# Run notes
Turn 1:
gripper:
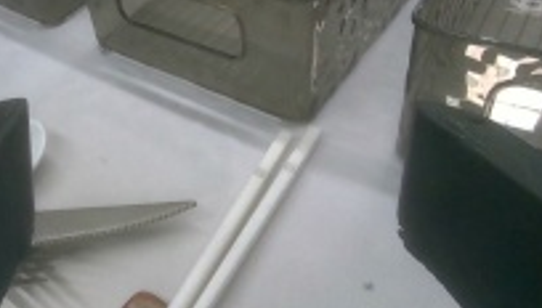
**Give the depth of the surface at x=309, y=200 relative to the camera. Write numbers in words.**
twenty-seven centimetres

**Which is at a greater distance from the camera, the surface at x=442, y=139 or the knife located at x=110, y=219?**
the knife located at x=110, y=219

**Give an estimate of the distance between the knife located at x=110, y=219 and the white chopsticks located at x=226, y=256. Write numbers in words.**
five centimetres

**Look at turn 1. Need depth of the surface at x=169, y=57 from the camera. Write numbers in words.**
thirty-two centimetres

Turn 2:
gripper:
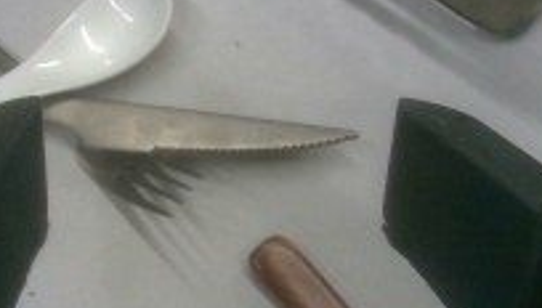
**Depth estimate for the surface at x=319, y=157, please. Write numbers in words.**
twenty-two centimetres

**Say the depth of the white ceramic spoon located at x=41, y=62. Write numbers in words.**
twenty-one centimetres

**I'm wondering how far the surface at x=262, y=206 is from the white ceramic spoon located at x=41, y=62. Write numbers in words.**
ten centimetres

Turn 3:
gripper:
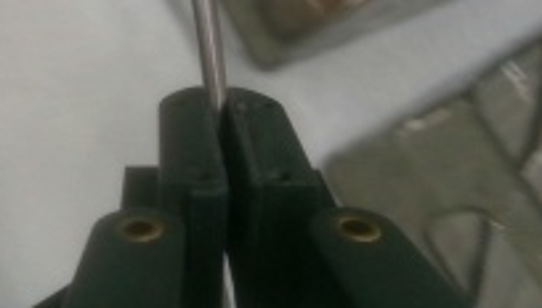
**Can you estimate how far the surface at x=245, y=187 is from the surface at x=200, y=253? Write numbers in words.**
one centimetre

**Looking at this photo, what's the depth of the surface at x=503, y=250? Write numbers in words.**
twenty centimetres

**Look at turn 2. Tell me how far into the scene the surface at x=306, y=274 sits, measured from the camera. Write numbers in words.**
nineteen centimetres

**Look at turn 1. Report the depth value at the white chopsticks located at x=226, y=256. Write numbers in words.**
twenty-five centimetres

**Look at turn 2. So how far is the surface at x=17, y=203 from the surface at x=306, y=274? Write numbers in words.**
thirteen centimetres

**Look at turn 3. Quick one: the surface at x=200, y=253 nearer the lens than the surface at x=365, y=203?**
yes

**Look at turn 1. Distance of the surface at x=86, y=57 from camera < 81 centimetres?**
yes

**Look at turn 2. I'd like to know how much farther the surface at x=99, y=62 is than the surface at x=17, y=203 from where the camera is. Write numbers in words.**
fourteen centimetres

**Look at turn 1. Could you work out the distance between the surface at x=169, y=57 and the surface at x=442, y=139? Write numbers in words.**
twenty-five centimetres

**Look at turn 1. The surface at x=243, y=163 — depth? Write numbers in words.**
twenty-nine centimetres

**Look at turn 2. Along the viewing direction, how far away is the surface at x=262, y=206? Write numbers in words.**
twenty-one centimetres

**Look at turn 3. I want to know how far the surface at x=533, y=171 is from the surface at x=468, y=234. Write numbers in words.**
thirteen centimetres

